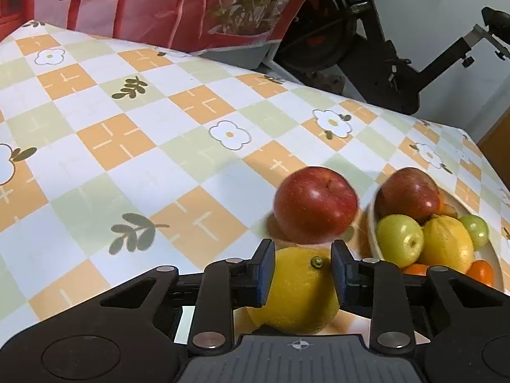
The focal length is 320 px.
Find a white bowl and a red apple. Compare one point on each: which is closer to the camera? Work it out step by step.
White bowl: pixel (483, 252), depth ≈ 33.2 cm
Red apple: pixel (315, 204), depth ≈ 21.6 cm
Depths: 21.6 < 33.2
Answer: red apple
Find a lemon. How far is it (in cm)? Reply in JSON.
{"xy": [448, 246], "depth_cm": 25.0}
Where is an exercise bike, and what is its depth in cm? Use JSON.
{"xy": [322, 39], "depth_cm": 129.2}
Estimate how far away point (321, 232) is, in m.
0.221
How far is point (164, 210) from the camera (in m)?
0.219
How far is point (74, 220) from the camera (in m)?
0.176
